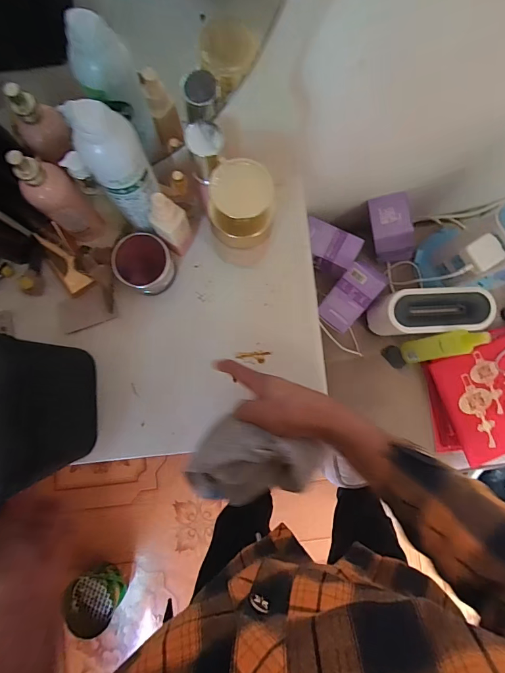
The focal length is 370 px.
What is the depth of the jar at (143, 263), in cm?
52.5
